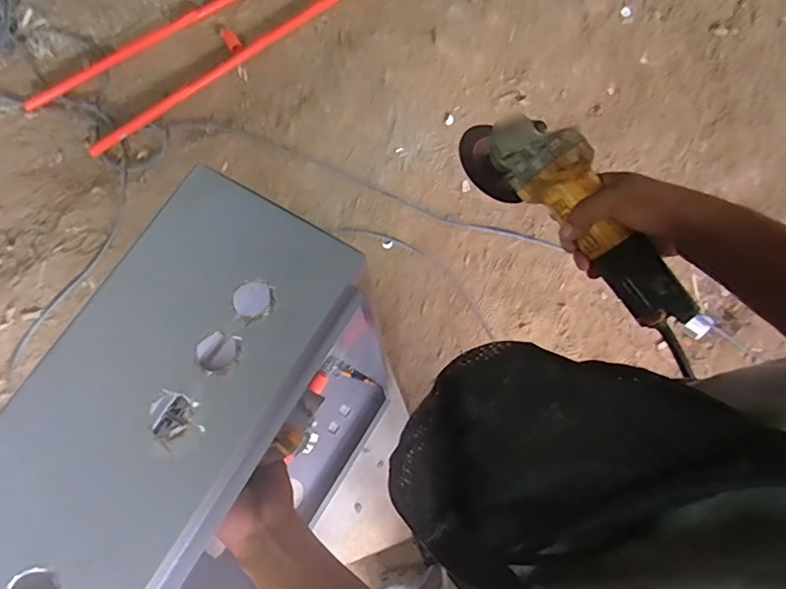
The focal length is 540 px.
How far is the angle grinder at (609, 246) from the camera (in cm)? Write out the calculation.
Edges: (483, 125), (708, 331)
True span ≈ 31.4 cm
Span in the image = √((708 - 483)² + (331 - 125)²) = 305 px
Depth = focal length · true span / span in the image = 540 · 31.4 / 305 = 55.6 cm
